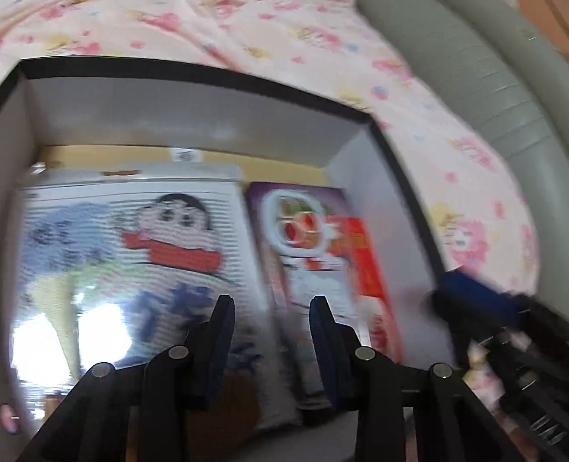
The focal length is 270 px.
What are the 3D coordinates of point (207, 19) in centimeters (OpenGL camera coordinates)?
(-11.7, 33.9, -30.9)

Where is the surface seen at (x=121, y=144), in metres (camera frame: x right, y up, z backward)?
(-0.128, 0.070, -0.173)

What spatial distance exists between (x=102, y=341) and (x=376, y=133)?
0.26 meters

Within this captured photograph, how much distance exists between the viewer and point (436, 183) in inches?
11.82

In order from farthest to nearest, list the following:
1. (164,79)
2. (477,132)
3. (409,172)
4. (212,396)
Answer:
1. (477,132)
2. (409,172)
3. (164,79)
4. (212,396)

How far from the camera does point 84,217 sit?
12.3cm

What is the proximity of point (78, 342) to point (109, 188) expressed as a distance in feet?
0.31

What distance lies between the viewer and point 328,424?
0.467 feet

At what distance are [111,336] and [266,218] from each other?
0.13 m

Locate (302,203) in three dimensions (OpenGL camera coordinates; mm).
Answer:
(15, 22, -212)

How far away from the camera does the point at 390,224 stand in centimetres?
21.2

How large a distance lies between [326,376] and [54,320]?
5.32 inches

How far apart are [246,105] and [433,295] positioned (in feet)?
0.57

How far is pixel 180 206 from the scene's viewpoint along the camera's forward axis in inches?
6.19

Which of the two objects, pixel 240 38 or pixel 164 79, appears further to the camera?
pixel 240 38

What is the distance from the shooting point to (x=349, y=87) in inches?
13.77

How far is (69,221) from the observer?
0.12 m

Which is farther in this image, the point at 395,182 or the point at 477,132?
the point at 477,132

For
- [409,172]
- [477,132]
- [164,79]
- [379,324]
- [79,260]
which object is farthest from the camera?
[477,132]

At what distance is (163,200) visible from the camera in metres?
0.15

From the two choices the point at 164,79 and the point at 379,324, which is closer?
the point at 164,79

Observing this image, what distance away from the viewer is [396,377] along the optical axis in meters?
0.06

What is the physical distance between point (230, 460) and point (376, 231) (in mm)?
209
